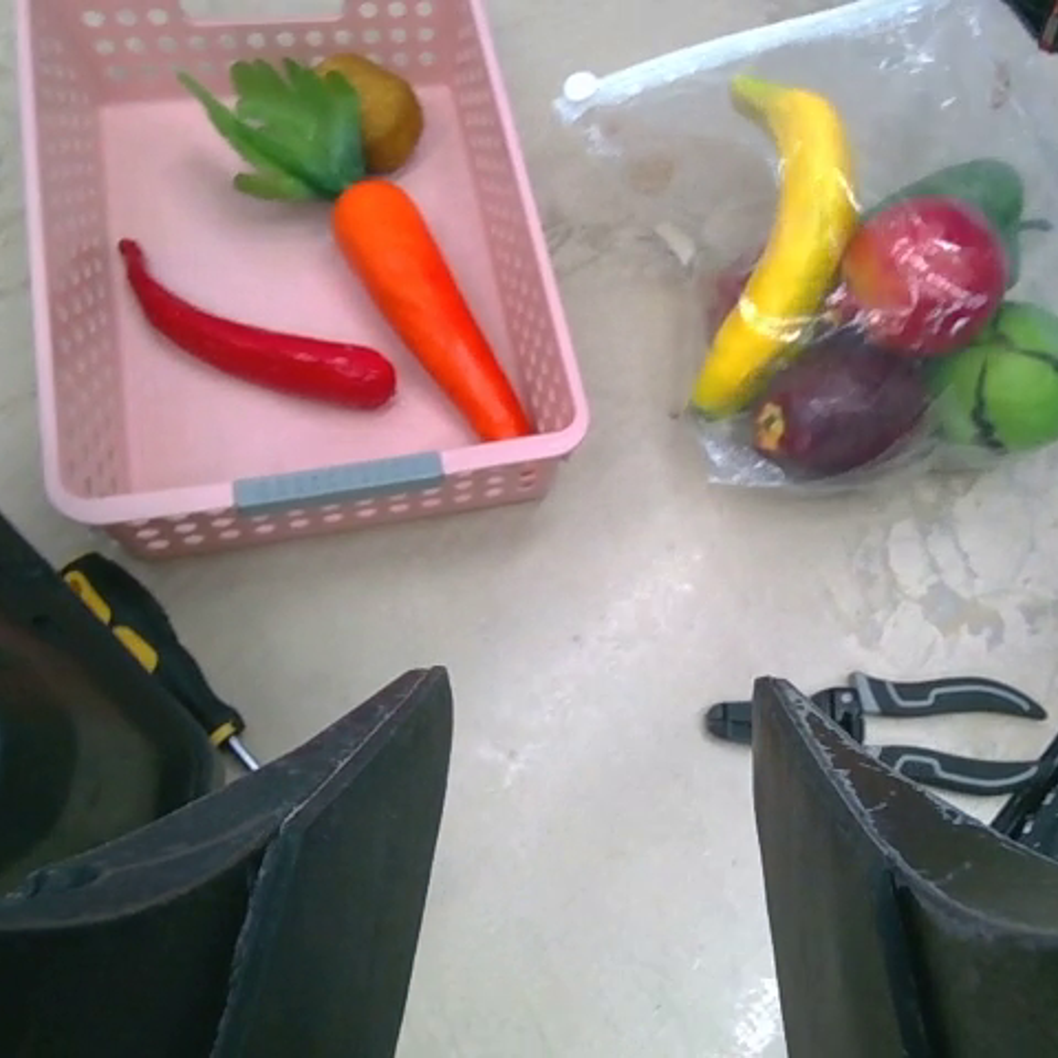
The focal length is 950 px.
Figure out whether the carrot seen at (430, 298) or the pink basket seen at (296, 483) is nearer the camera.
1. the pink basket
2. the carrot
1
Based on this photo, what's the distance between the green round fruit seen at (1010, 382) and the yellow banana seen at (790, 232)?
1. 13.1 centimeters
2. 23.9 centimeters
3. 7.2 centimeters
1
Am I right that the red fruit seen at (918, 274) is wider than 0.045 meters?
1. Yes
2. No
1
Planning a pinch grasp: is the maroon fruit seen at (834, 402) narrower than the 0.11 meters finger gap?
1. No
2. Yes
2
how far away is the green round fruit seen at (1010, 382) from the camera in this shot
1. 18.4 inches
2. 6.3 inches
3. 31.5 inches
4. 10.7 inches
1
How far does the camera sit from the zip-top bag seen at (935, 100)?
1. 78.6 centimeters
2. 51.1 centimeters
2
